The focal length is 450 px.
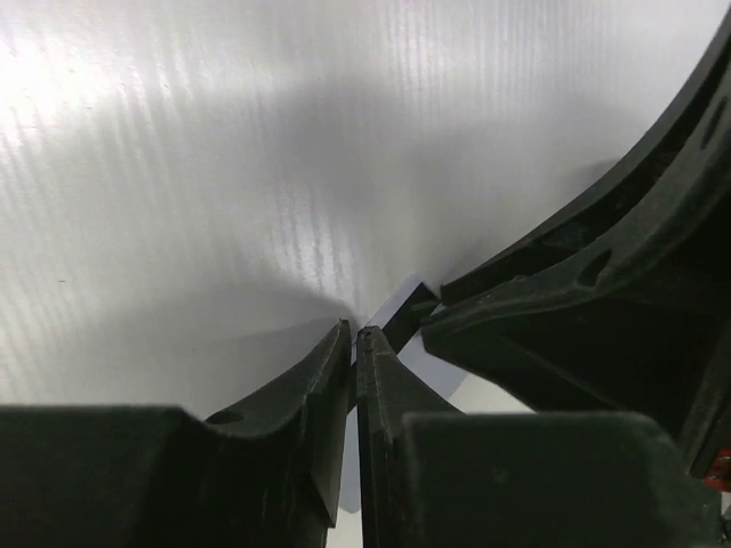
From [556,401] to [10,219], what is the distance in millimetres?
150

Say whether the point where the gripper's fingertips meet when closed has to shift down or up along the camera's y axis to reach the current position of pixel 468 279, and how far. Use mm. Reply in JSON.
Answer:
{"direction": "up", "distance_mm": 19}

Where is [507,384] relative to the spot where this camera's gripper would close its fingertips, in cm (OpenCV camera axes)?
(4.9, 1.3, -1.2)

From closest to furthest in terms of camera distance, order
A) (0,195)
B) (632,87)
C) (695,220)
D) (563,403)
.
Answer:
1. (695,220)
2. (0,195)
3. (563,403)
4. (632,87)

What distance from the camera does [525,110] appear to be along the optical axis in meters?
0.17

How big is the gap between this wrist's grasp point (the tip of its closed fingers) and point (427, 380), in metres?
0.05

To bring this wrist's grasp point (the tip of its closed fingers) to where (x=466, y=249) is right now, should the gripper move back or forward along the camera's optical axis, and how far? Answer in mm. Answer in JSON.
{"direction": "forward", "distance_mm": 20}

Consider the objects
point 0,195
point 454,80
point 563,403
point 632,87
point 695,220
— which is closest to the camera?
point 695,220

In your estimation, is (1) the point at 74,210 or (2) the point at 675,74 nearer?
(1) the point at 74,210

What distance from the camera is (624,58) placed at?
18.0cm

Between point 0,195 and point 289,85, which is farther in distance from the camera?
point 289,85

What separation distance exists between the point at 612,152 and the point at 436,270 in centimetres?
9.8

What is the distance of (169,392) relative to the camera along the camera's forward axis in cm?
13.3

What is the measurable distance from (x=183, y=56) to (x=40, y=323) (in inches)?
3.08

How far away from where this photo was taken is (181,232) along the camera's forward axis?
0.12 metres

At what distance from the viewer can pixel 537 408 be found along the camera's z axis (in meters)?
0.13

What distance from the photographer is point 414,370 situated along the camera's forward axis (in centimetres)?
17.3

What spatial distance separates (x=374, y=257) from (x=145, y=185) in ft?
0.24

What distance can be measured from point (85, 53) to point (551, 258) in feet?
0.43

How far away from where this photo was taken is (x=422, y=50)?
14.1 cm

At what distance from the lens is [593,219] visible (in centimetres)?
11.7

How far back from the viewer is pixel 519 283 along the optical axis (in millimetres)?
118

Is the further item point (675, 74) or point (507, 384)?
point (675, 74)

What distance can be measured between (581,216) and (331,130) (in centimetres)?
7.5

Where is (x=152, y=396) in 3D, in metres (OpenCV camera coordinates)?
(-0.064, 0.035, 0.132)

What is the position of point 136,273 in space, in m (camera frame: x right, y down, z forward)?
(-0.063, -0.002, 0.121)

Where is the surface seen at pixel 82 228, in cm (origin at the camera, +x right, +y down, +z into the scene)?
(-7.3, -1.3, 11.3)
